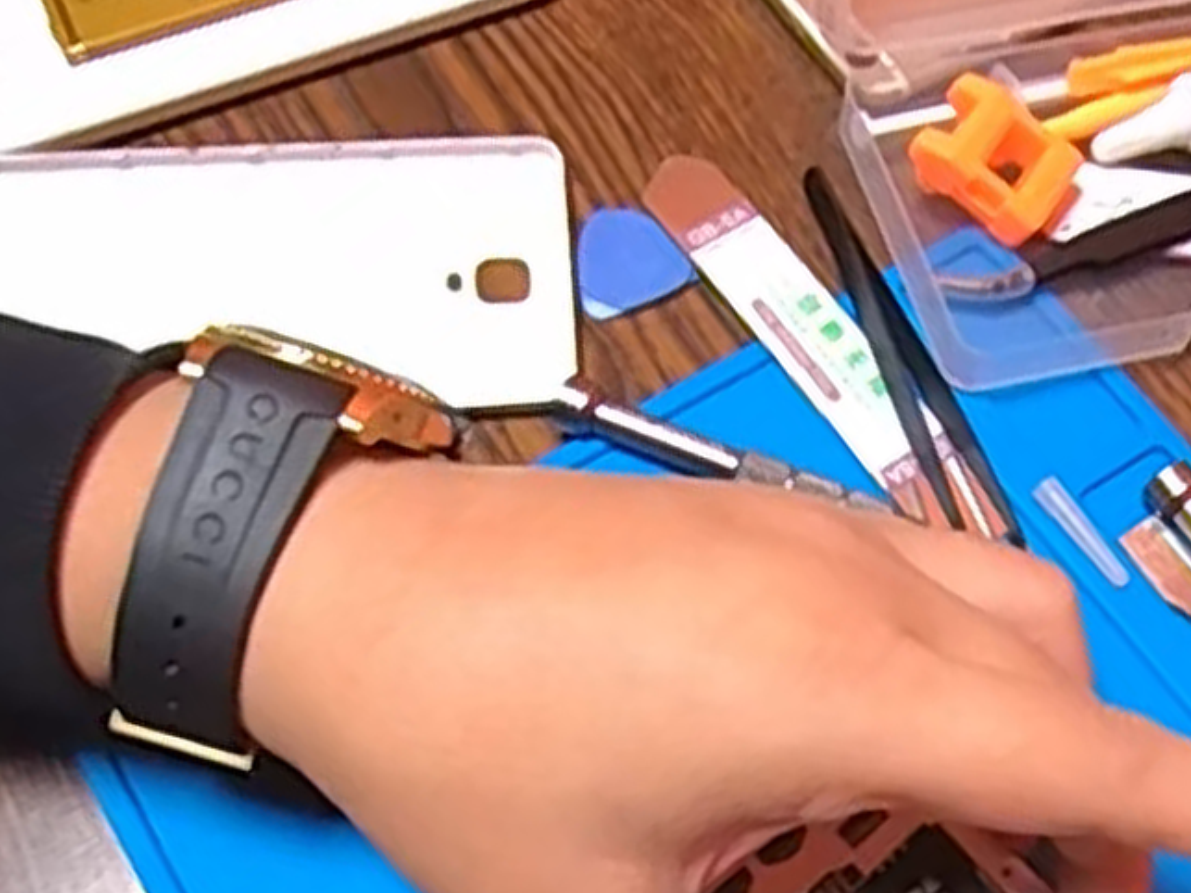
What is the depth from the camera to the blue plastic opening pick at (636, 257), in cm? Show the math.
Opposite edges: (576, 272), (696, 272)
Physical span parallel to the image plane ~ 2.8 cm
Apparent span = 696 - 576 = 120 px
Focal length ~ 1440 px
Depth = focal length * physical span / apparent span = 1440 * 2.8 / 120 = 33.6 cm
